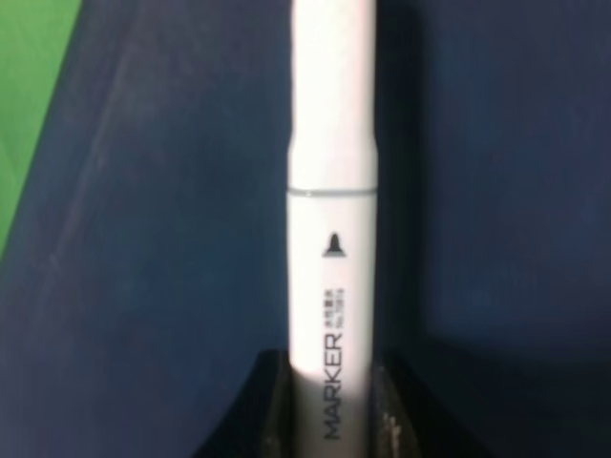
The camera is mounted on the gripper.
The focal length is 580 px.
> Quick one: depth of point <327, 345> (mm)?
Around 104 mm.
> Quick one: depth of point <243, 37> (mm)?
Around 127 mm.
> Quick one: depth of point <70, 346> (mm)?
Around 150 mm.
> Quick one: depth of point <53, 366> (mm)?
Around 152 mm.
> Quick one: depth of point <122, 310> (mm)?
Around 146 mm.
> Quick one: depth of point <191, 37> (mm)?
Around 128 mm.
